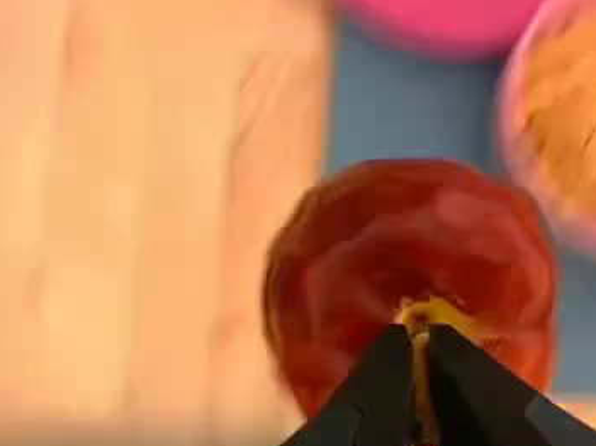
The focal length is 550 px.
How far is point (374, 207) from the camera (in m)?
0.122
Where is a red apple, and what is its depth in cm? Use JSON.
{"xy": [411, 238], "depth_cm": 11.7}
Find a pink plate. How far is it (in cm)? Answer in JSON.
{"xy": [452, 4], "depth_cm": 32.5}
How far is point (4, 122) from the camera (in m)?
0.293
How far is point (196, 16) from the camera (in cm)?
31.1
